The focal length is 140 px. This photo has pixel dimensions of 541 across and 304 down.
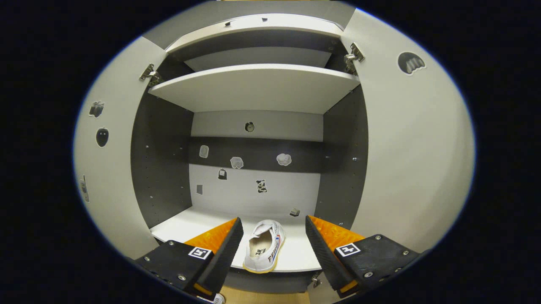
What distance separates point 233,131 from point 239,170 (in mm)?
149

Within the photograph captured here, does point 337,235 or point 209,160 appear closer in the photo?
point 337,235

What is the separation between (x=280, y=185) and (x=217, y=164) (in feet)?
0.74

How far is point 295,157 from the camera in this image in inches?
16.47

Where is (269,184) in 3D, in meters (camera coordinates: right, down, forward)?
(-0.005, 0.107, 0.424)

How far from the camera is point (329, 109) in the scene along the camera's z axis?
0.35 metres

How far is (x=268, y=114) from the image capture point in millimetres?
422

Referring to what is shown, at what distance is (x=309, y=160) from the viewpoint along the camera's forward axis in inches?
16.31

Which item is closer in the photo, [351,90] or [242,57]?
[351,90]

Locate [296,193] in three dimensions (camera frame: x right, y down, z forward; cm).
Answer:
(8.1, 14.0, 41.9)

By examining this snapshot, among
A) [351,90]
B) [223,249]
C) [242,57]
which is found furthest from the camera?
[242,57]

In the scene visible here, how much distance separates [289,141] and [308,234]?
13.06 inches

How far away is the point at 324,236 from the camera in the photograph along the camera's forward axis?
9.5 cm

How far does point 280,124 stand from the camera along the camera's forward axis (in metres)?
0.42

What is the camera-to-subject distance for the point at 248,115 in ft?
1.40

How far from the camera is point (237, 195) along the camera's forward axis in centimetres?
42.9

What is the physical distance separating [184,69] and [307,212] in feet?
2.35

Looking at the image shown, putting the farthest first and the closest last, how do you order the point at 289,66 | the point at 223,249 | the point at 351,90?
the point at 351,90
the point at 289,66
the point at 223,249

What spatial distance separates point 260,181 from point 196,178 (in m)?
0.24

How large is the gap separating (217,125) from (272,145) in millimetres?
211

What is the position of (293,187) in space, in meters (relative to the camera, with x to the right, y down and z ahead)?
(0.074, 0.119, 0.420)

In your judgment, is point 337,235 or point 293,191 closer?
point 337,235

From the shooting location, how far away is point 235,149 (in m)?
0.43
